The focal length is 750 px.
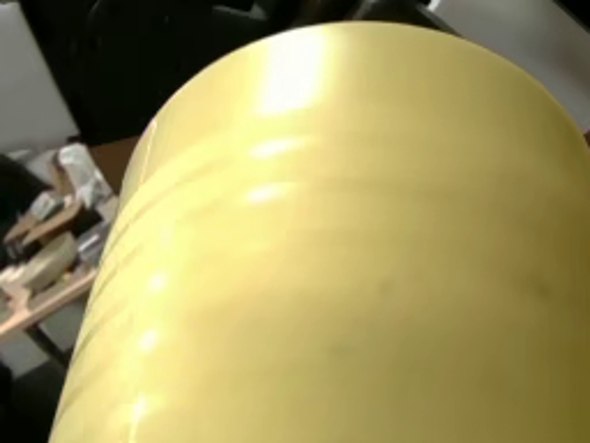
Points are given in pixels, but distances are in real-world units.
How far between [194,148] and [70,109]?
0.620ft

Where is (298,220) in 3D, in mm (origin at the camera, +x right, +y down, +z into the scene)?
(0, 0, 65)

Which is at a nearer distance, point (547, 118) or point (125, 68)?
point (547, 118)

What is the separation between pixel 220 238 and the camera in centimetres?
6.7

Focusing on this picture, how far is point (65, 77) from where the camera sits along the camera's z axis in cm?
24.6

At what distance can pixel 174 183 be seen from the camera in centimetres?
7.6

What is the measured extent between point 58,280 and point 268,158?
252.4cm

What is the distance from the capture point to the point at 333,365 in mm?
57

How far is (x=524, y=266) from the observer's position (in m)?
0.066

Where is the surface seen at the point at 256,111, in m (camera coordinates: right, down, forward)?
(-0.004, -0.011, 0.076)

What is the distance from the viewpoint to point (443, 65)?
7.7cm

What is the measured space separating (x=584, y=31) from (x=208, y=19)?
0.366ft

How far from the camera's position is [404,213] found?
0.215 ft

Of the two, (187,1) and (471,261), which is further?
(187,1)

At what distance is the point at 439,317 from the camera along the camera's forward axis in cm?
6.0

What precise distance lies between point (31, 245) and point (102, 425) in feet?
9.067

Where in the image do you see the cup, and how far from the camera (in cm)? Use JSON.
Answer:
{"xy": [360, 344], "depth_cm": 5.8}

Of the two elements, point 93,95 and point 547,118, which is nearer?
point 547,118
